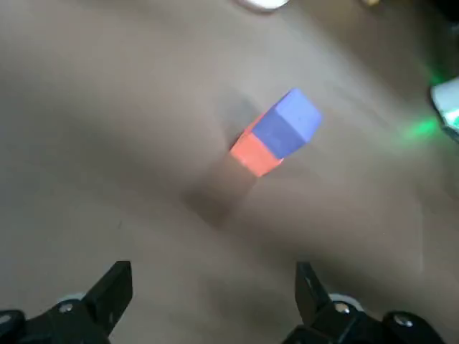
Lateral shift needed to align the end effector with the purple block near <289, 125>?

right: 7.6 cm

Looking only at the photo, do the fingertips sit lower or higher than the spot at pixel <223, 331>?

higher

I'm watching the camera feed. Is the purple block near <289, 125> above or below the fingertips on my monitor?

above

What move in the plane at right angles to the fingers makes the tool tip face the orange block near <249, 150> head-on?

right: 3.1 cm, then up: 5.6 cm

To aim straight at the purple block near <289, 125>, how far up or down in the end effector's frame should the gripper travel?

up: 8.9 cm

